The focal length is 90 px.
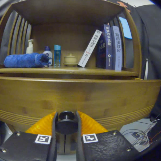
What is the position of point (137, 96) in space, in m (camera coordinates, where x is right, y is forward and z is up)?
(0.138, 0.173, -0.043)

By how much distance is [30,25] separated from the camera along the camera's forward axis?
417mm

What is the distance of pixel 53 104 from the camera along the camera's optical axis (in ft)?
0.459

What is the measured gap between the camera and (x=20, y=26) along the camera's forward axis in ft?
1.049

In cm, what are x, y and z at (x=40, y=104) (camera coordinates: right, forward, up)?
(-6.8, 13.6, -4.9)

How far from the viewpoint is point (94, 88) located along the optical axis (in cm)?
14.8

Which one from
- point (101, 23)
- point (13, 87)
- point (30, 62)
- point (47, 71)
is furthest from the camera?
point (101, 23)

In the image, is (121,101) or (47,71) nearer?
(121,101)

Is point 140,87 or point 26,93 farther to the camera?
point 140,87

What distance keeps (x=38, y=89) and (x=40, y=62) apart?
7.53 inches

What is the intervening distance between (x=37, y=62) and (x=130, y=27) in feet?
1.403

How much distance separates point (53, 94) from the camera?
13.7cm

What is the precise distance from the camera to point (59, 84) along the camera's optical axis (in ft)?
0.449

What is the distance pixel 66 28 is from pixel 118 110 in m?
0.637

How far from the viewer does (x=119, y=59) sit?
1.198ft

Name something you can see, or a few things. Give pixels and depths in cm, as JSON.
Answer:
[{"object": "round black drawer knob", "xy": [66, 123], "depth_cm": 11.1}]

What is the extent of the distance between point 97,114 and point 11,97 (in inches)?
6.76

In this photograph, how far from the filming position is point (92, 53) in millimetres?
585
